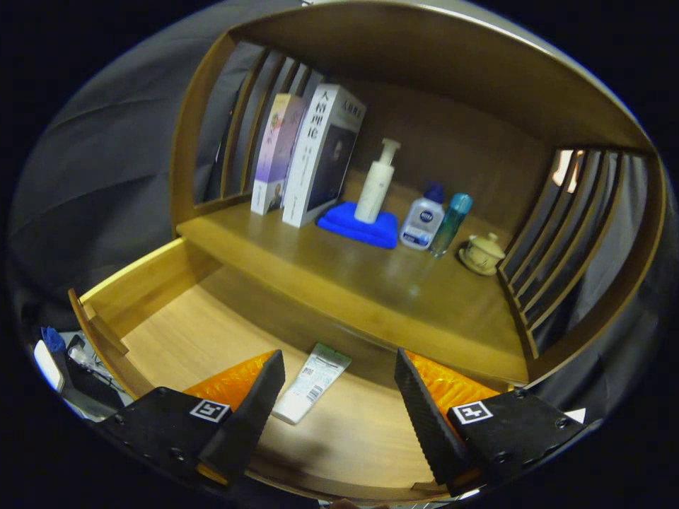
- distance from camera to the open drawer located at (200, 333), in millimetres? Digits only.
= 256
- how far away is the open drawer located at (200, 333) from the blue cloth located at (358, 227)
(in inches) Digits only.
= 11.5
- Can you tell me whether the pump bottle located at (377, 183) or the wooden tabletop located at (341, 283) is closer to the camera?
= wooden tabletop
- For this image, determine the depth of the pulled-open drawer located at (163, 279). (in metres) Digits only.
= 0.252
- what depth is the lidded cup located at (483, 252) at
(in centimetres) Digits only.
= 32.0
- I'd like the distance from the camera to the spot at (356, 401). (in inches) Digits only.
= 9.2
